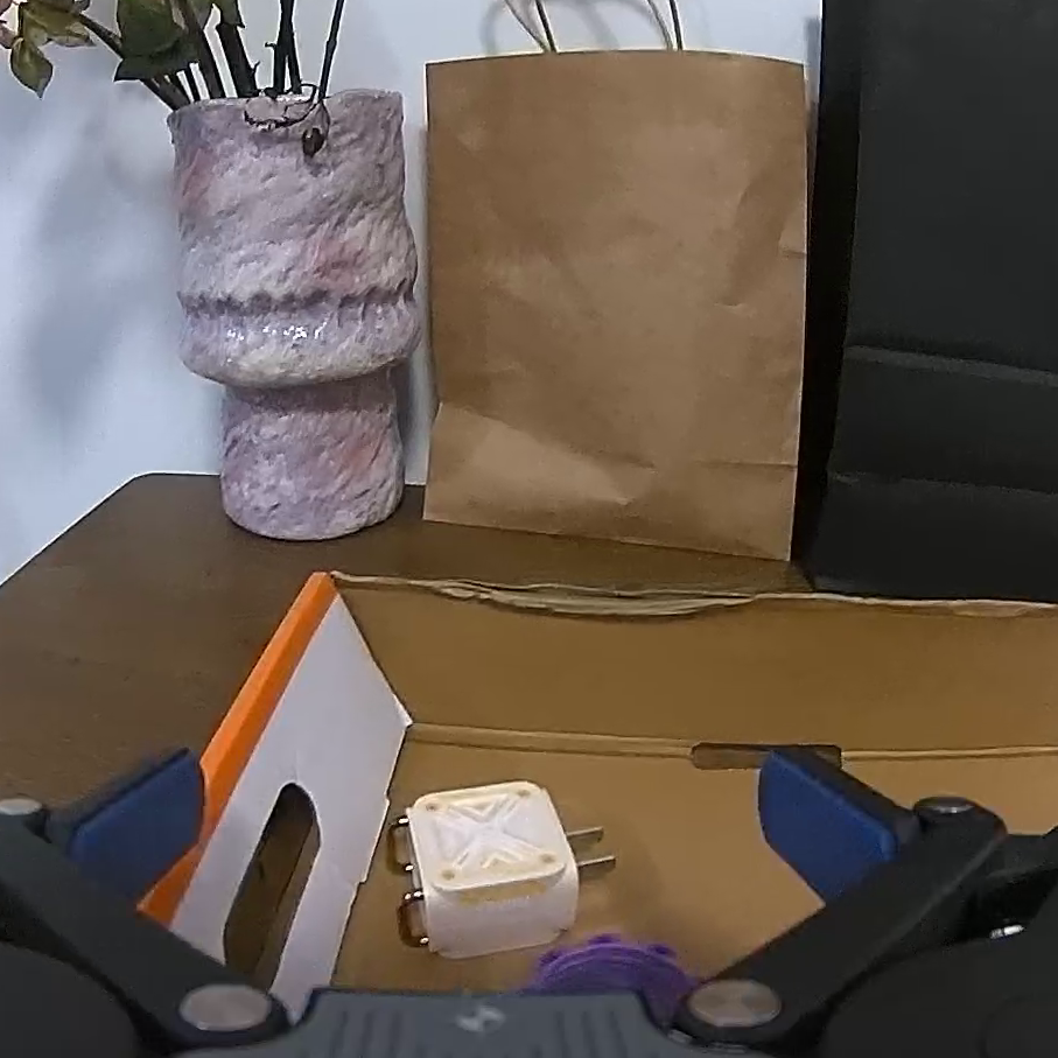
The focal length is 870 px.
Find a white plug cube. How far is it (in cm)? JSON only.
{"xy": [492, 863], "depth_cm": 22.6}
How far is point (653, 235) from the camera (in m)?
0.424
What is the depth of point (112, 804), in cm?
10.6
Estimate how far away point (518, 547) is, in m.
0.475
